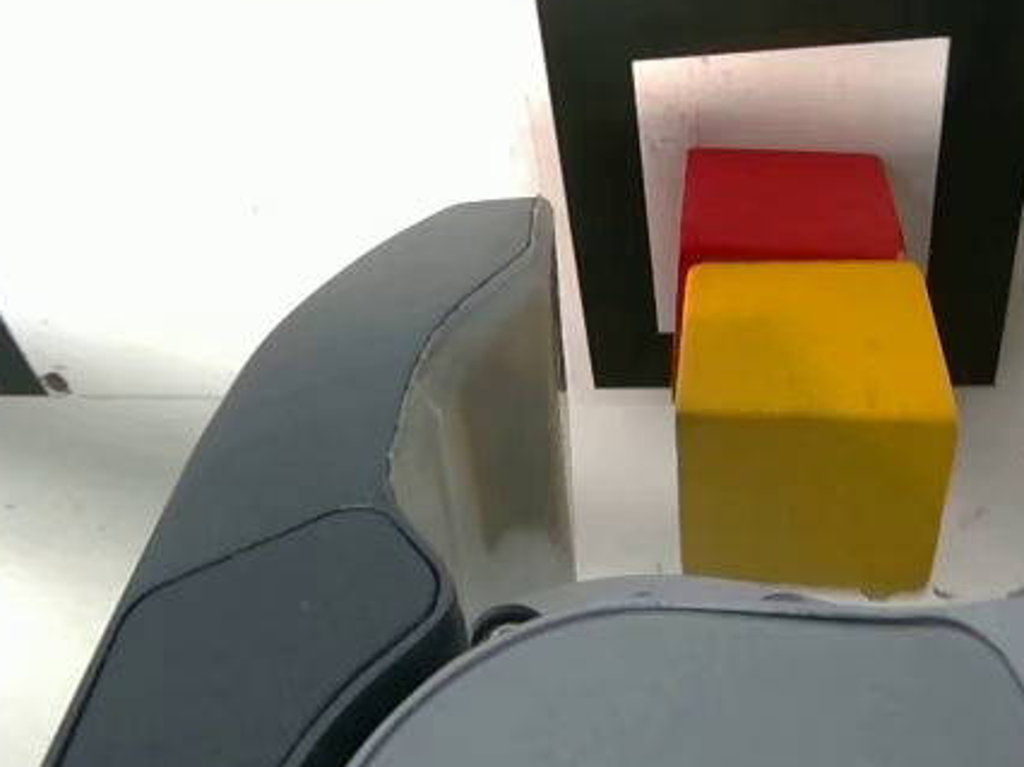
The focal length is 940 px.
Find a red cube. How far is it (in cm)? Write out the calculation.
Position in the image: (753, 203)
Edge pixels: (681, 246), (902, 246)
Size in pixels = 902 - 681 = 221 px
True size ≈ 3.9 cm
Depth = focal length * true size / size in pixels = 940 * 3.9 / 221 = 16.6 cm
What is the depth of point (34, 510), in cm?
32.1
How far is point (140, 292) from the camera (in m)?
0.253
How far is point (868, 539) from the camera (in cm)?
14.9
